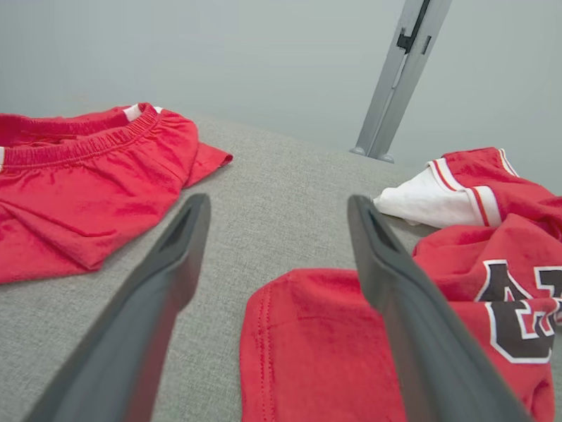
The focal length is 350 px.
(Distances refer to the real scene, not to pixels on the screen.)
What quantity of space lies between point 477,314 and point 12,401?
0.825ft

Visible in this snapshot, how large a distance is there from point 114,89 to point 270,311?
791 mm

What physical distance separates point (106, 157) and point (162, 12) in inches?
21.62

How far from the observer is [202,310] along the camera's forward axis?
224mm

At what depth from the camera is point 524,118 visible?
0.698 meters

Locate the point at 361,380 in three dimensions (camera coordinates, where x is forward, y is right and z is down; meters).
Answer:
(0.196, 0.044, 0.093)

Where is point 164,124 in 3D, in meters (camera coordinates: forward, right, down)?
(0.348, -0.122, -0.091)

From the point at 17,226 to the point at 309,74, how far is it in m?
0.624

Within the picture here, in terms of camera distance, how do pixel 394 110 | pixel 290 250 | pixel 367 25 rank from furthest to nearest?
1. pixel 394 110
2. pixel 367 25
3. pixel 290 250

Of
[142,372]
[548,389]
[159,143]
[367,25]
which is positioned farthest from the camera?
[367,25]

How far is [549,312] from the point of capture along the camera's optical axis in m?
0.213

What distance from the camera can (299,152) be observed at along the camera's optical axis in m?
0.422

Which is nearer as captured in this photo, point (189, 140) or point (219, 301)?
point (219, 301)

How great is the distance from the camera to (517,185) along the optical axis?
302mm

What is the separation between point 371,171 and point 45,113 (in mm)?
888

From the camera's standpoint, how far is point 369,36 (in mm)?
656

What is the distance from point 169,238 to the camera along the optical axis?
0.085 metres

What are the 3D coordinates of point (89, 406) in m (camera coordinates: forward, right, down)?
(0.056, -0.031, 0.032)

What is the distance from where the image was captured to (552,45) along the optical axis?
24.25 inches

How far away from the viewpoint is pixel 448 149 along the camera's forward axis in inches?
29.98

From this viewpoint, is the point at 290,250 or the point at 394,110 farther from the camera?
the point at 394,110

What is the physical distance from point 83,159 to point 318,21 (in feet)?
1.820

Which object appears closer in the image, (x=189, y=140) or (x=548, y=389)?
(x=548, y=389)
